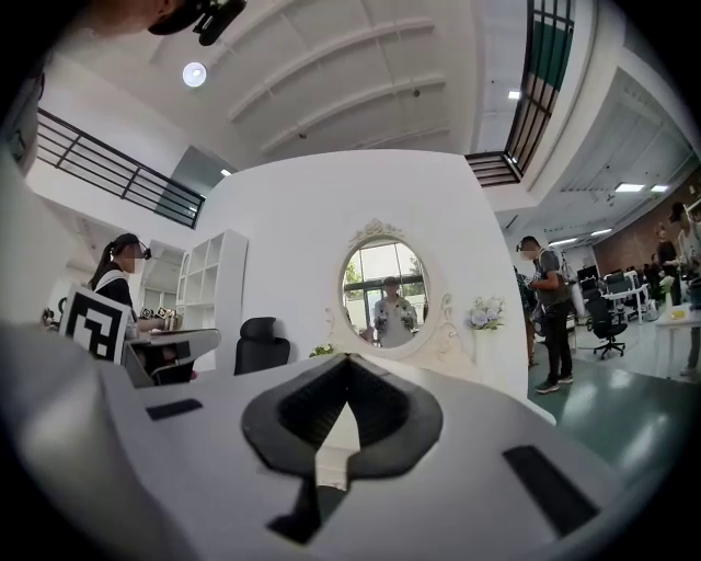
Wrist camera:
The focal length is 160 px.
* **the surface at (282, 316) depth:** 108 centimeters.
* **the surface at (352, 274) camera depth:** 90 centimeters.
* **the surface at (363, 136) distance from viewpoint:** 379 centimeters.
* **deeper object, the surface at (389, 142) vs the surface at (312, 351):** The surface at (389, 142).
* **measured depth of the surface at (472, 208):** 75 centimeters.
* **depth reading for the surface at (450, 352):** 61 centimeters.
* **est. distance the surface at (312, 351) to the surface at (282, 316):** 34 centimeters.
